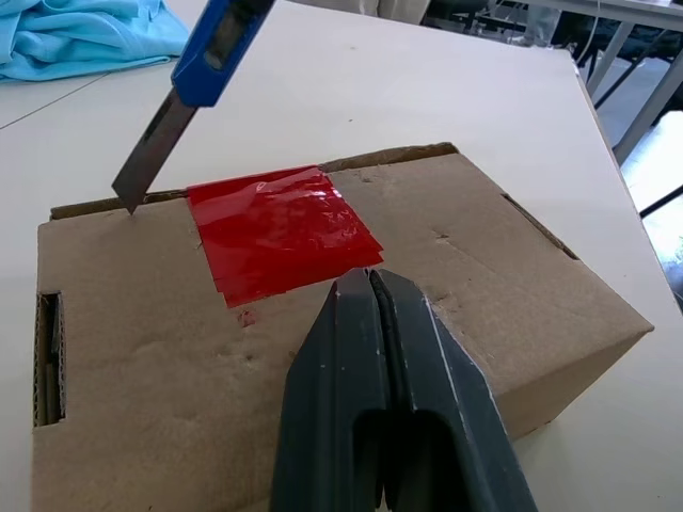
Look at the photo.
* **nearest to cam (the spot at column 147, row 242|the spot at column 348, row 307):** The spot at column 348, row 307.
* **farther target (the spot at column 303, row 193, the spot at column 148, row 16):** The spot at column 148, row 16.
* **depth at the lid at pixel column 502, row 277:** 4.7 inches.
* **the red tape at pixel column 279, row 229 z-depth:** 4.9 inches.
* **direct distance the red tape at pixel column 279, row 229–the lid at pixel column 502, row 277:** 2.6 inches.
* **the spot at column 191, row 218 ↔ the spot at column 510, row 363 distance:** 3.8 inches.
